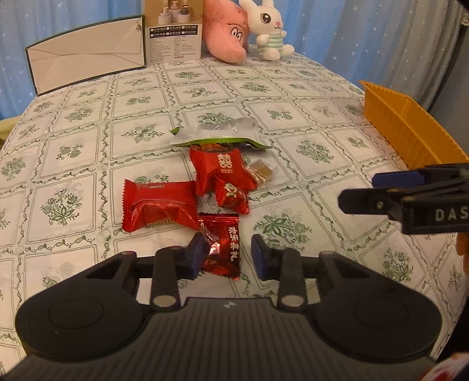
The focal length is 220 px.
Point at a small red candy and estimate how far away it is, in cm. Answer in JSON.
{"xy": [232, 195], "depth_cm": 17.9}
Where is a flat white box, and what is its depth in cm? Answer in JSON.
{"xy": [88, 56], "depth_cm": 32.5}
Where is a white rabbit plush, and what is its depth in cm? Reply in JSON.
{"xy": [270, 29], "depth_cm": 43.6}
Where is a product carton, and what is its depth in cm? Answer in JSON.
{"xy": [174, 32], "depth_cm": 38.9}
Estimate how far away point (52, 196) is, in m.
0.177
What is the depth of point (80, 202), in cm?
17.9
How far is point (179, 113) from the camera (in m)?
0.288
